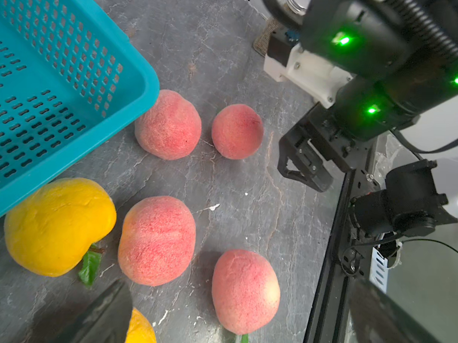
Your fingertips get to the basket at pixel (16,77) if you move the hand 24.7 centimeters left, 2.8 centimeters up and 21.9 centimeters forward.
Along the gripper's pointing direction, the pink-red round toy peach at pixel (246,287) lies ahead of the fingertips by 10.0 centimeters.
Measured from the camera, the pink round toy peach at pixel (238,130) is 32.4 centimeters away.
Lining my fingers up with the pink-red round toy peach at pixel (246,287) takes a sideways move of 0.6 centimeters right.
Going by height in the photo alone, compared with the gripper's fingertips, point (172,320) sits lower.
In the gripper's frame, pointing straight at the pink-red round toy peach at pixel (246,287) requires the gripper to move down.
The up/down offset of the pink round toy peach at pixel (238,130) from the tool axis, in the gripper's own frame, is 4.0 centimeters down.
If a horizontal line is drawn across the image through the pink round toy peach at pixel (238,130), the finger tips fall below it.
